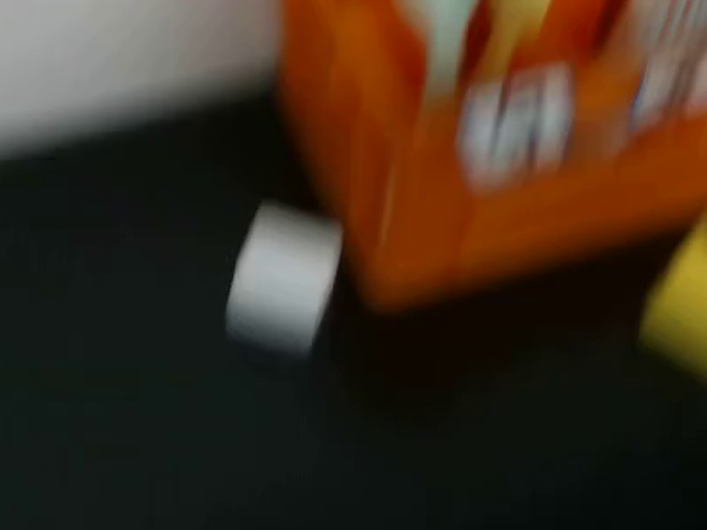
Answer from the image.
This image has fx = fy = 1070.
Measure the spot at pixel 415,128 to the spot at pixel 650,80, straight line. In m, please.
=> 0.091 m
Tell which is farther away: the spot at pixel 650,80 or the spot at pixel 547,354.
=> the spot at pixel 547,354
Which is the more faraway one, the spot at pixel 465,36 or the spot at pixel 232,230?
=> the spot at pixel 232,230
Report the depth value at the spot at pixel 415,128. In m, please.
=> 0.389 m
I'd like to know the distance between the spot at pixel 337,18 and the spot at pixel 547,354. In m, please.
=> 0.174 m
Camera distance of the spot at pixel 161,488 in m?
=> 0.439 m
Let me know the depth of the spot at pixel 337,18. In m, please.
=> 0.421 m
